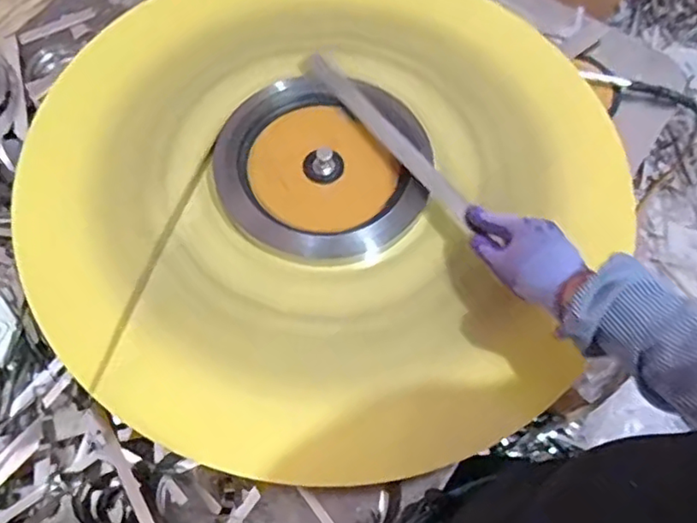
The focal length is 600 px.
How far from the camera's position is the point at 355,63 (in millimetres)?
846

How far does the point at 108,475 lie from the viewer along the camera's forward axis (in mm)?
592

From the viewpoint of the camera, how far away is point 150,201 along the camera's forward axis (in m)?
0.728

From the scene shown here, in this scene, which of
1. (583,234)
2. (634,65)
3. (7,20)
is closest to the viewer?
(583,234)

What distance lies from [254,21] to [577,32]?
493 mm

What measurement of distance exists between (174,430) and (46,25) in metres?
0.680

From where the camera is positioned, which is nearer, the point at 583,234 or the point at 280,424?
the point at 280,424

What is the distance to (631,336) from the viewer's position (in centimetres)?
53.1

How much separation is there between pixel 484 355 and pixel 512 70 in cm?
38.5

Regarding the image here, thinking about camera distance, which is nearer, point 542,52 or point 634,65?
point 542,52

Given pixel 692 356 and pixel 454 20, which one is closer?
pixel 692 356

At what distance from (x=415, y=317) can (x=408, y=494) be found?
0.188 metres

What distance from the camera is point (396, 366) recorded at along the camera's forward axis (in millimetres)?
636

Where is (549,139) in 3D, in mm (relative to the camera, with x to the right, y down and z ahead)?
(248, -147, 787)

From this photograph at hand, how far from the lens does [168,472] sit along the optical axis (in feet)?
2.038

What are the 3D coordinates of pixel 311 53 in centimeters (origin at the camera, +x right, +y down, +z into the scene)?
(-5.2, -27.5, 83.9)

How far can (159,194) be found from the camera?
735 mm

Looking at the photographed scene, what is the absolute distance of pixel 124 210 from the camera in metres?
0.717

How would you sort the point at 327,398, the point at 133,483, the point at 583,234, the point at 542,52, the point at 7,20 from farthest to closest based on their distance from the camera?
the point at 7,20 → the point at 542,52 → the point at 583,234 → the point at 327,398 → the point at 133,483

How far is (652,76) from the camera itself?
98.2 centimetres

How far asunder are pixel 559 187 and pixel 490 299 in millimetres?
183

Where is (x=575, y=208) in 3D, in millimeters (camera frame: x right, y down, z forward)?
(273, -60, 760)

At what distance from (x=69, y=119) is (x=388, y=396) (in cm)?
53.4
